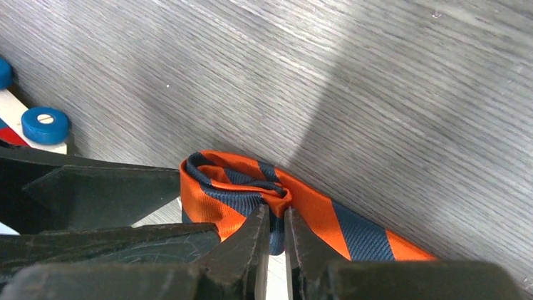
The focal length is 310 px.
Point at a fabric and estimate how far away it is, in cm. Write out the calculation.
Location: (230, 182)
Opposite edges: (181, 184), (424, 250)
Size in the image = √((424 − 181)² + (250 − 184)²) = 252 px
Physical size ≈ 11.7 cm
Depth = focal length × physical size / size in the image = 310 × 11.7 / 252 = 14.4 cm
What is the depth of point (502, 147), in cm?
10.2
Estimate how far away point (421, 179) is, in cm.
12.0
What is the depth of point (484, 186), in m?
0.110
